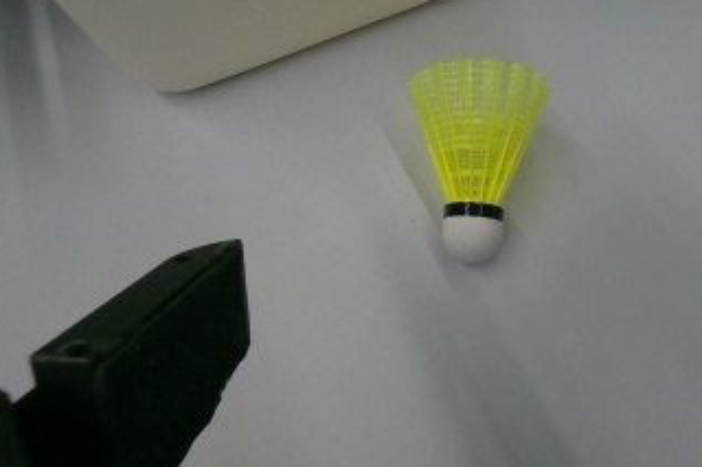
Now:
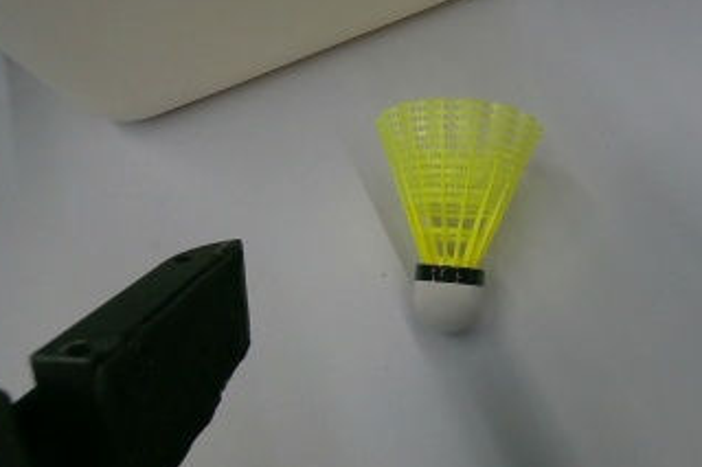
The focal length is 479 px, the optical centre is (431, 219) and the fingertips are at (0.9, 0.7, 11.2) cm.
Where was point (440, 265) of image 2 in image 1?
[466, 202]
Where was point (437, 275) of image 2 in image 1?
[463, 211]
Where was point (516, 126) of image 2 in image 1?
[531, 84]
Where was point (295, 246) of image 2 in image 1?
[332, 200]
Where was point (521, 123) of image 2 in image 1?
[534, 82]
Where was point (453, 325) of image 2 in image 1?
[478, 254]
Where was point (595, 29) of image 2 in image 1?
[590, 17]
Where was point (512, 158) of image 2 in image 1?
[527, 112]
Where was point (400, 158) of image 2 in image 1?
[432, 113]
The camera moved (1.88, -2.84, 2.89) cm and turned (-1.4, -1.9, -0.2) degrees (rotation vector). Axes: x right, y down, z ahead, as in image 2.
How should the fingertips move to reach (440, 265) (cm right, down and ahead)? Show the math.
In image 1: (466, 202)
Lens distortion: small
Without the rotation = (466, 202) rotated by (1.4, 1.9, 0.2) degrees = (482, 190)
Parallax in y = 190 - 265 = -75 px
Pixels from centre = 190 - 219 = -29 px
Depth = (focal length * move down - pixels from centre * move ahead) / parallax = (479 * (-2.84) - (-29) * 2.89) / (-75) = (-1360.36 - (-83.81)) / (-75) = -1276.55 / (-75) = 17.0 cm
Right of the camera = (x - centre x) * depth / focal length = (440 - 431) * 17.0 / 479 = 0.3 cm
Down from the camera = (y - centre y) * depth / focal length = (265 - 219) * 17.0 / 479 = 1.6 cm
Offset = (right, down, depth) - fingertips = (0.3, 1.6, 17.0) - (0.9, 0.7, 11.2) = (-0.6, 0.9, 5.8) cm
If I closed now, would that point be between the fingertips? no
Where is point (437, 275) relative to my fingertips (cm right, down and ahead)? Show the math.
In image 1: (463, 211)
Lens distortion: small
Without the rotation = (463, 211) rotated by (1.4, 1.9, 0.2) degrees = (479, 199)
Parallax in y = 199 - 275 = -76 px
Pixels from centre = 199 - 219 = -20 px
Depth = (focal length * move down - pixels from centre * move ahead) / parallax = (479 * (-2.84) - (-20) * 2.89) / (-76) = (-1360.36 - (-57.8)) / (-76) = -1302.56 / (-76) = 17.1 cm
Right of the camera = (x - centre x) * depth / focal length = (437 - 431) * 17.1 / 479 = 0.2 cm
Down from the camera = (y - centre y) * depth / focal length = (275 - 219) * 17.1 / 479 = 2.0 cm
Offset = (right, down, depth) - fingertips = (0.2, 2.0, 17.1) - (0.9, 0.7, 11.2) = (-0.7, 1.3, 5.9) cm
If I closed now, would that point be between the fingertips? no
